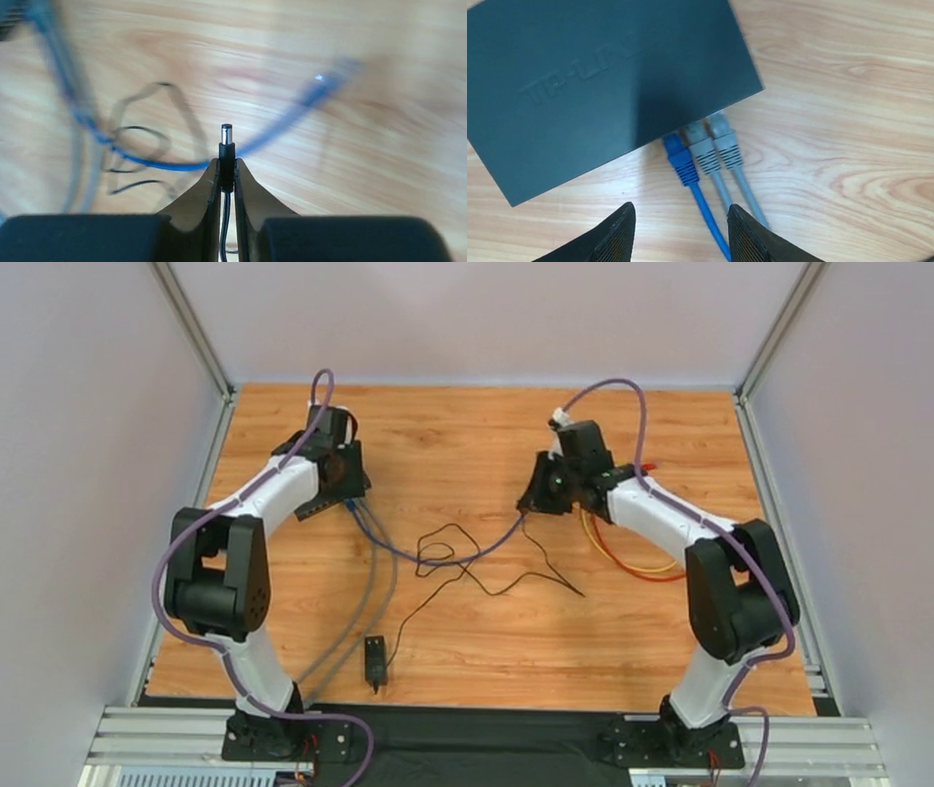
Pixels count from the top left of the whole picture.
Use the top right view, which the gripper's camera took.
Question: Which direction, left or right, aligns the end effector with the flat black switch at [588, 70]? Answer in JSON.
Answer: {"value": "left"}

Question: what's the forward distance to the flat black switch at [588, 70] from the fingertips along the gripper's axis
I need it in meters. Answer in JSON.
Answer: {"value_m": 0.06}

